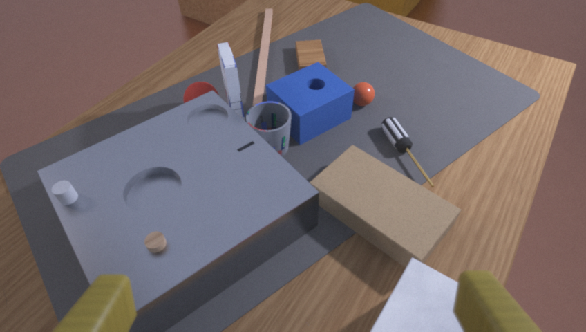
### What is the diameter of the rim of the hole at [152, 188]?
About 5.1 centimetres.

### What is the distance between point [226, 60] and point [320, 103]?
About 11.2 centimetres.

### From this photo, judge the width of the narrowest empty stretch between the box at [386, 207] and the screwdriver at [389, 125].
About 1.9 centimetres.

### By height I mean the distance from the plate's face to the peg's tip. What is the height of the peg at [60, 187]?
About 1.5 centimetres.

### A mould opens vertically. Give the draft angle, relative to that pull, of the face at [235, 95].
About 0 deg.

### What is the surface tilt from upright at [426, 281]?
About 90 deg.

